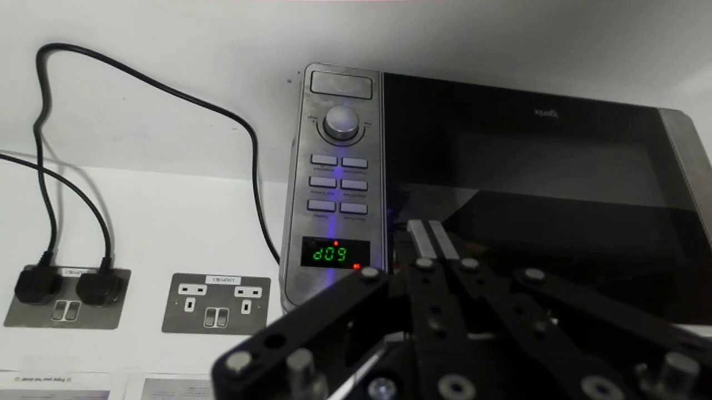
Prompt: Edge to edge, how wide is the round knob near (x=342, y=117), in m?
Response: about 0.031 metres

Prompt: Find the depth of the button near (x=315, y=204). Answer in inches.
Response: about 12.3 inches

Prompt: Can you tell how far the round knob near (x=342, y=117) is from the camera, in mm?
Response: about 339 millimetres

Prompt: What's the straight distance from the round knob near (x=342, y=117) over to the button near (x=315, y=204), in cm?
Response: about 8.5 centimetres

